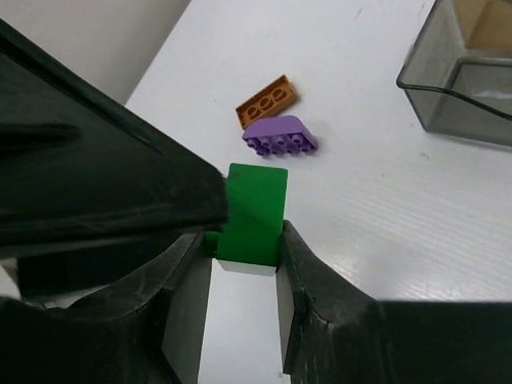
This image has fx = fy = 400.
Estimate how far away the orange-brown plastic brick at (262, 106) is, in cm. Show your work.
Physical size ≈ 6.3 cm
Edge pixels: (241, 122), (292, 86)
Size in pixels = sqrt((292 - 241)^2 + (122 - 86)^2) = 62 px
Depth = focal length * physical size / size in pixels = 400 * 6.3 / 62 = 40.6 cm
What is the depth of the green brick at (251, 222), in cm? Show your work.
Physical size ≈ 3.0 cm
Edge pixels: (246, 263), (258, 167)
Size in pixels = sqrt((258 - 246)^2 + (263 - 167)^2) = 97 px
Depth = focal length * physical size / size in pixels = 400 * 3.0 / 97 = 12.4 cm
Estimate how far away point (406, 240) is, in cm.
28.3
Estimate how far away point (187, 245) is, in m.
0.12
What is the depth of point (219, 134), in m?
0.44
